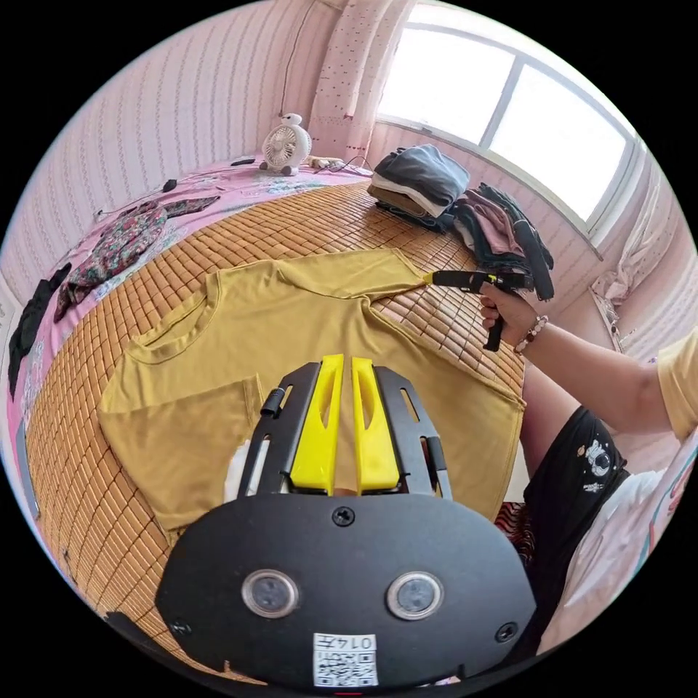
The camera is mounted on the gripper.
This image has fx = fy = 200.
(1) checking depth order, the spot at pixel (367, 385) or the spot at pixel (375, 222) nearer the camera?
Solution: the spot at pixel (367, 385)
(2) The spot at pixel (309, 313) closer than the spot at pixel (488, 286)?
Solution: nope
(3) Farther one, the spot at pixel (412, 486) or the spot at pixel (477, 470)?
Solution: the spot at pixel (477, 470)
